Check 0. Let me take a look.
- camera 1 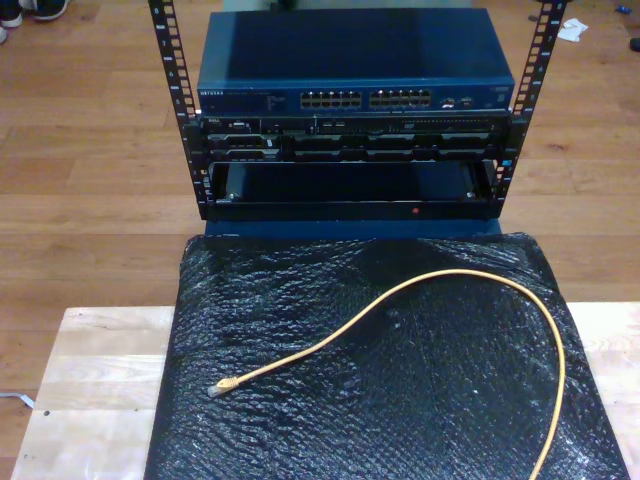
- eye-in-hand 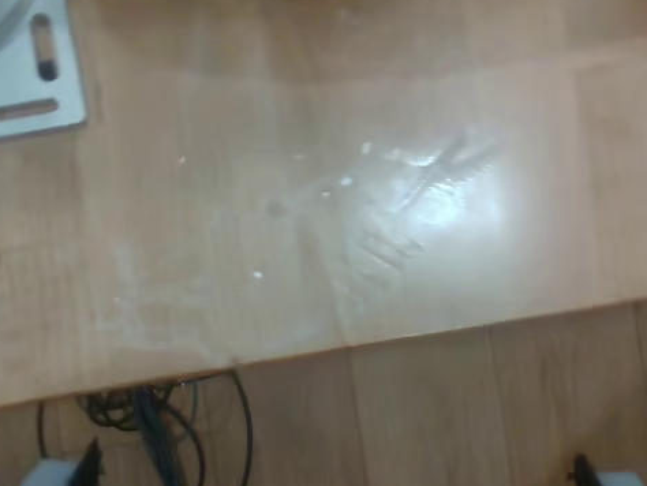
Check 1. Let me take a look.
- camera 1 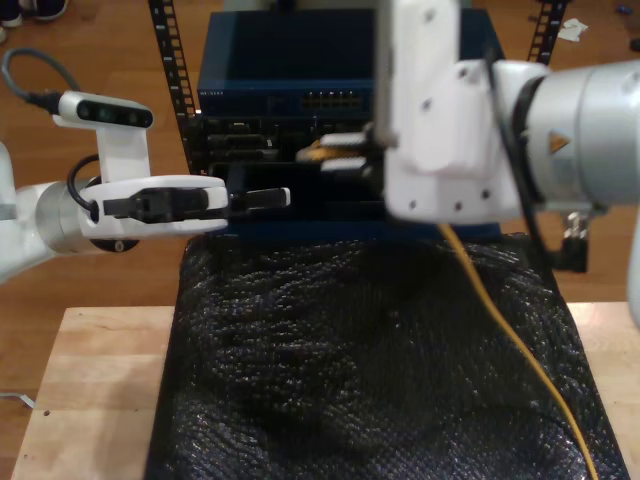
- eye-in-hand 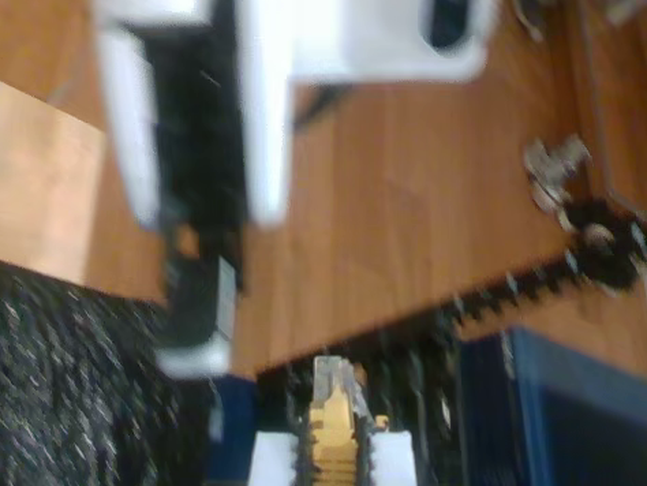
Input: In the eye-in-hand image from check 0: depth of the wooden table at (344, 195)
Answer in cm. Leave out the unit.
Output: 36.5
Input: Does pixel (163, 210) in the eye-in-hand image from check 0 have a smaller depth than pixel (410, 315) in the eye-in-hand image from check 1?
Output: yes
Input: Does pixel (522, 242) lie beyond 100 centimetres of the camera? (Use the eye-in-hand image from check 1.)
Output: yes
